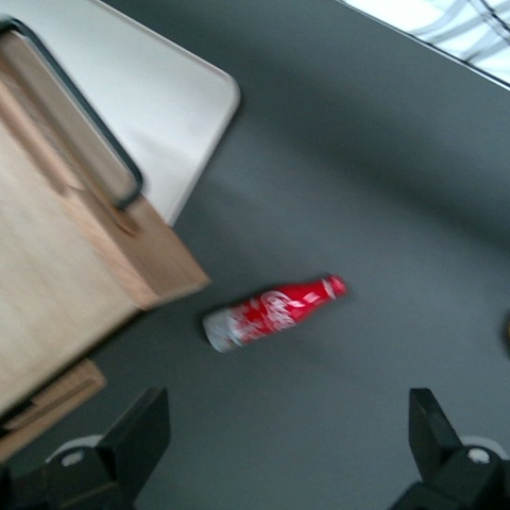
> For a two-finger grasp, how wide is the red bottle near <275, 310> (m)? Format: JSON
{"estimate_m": 0.052}
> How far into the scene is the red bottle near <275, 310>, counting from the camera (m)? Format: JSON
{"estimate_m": 0.535}
